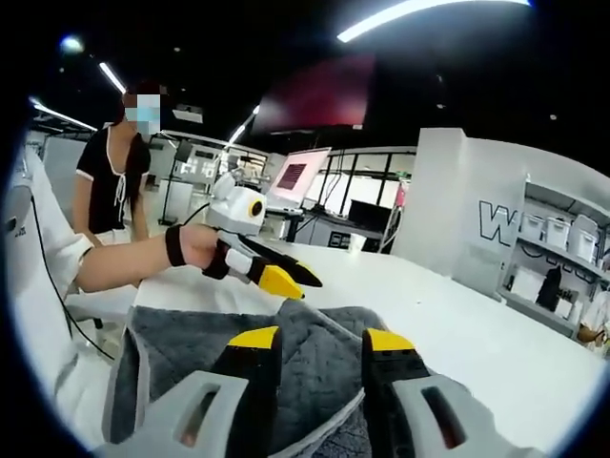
Q1. Point to a monitor, then give the depth in metres.
A1. 300,176, 0.725m

Q2. Give a pixel on the towel, and its distance along the optical axis in metres.
A2. 172,353, 0.131m

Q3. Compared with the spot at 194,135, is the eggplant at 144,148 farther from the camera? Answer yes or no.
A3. I can't see the eggplant here.

